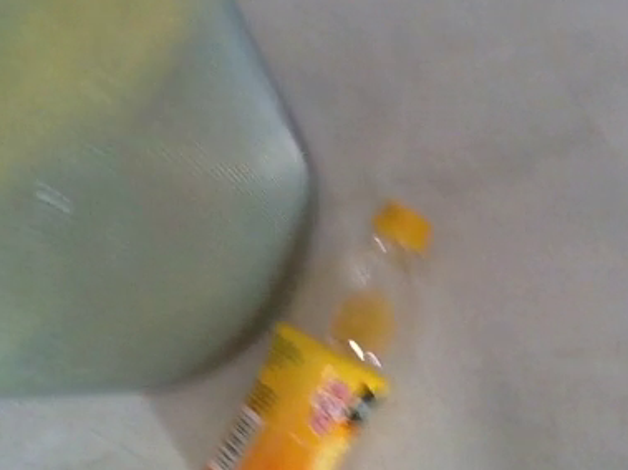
(1) The point at x=100, y=439 or the point at x=552, y=389, which one's closer?
Solution: point at x=552, y=389
(2) Please report the distance between the lens and the point at x=194, y=393. In mm, please. No need to be exact. Just the number.
Solution: 375
(3) What distance separates the point at x=537, y=129 from the camera? In mm, please. No need to be exact. Just the number.
Solution: 365
(4) Taking depth into account, what's the distance between the point at x=174, y=240 and the point at x=100, y=439? In mm, please. No need to be exact. Just the number.
Solution: 211
(5) what is distance of the point at x=174, y=240 to the camera
In mm, please. No need to be exact. Just the number.
Solution: 227
